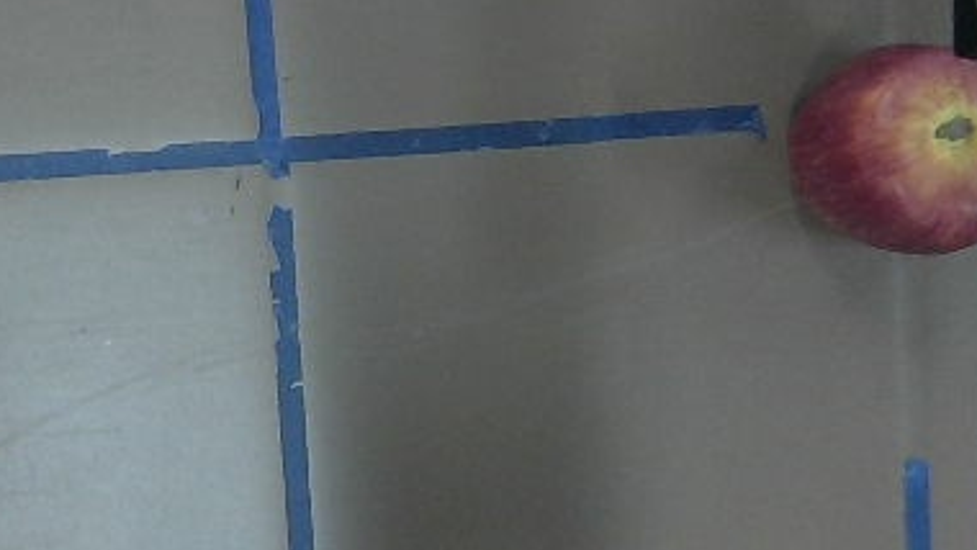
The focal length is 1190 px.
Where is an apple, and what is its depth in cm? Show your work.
Pixel: (919, 150)
Opposite edges: (919, 47), (919, 253)
Size in pixels = 253 − 47 = 206 px
Actual size ≈ 6.9 cm
Distance from the camera = focal length × actual size / size in pixels = 1190 × 6.9 / 206 = 39.9 cm
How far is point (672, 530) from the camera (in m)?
0.462
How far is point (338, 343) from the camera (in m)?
0.459
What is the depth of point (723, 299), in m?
0.457
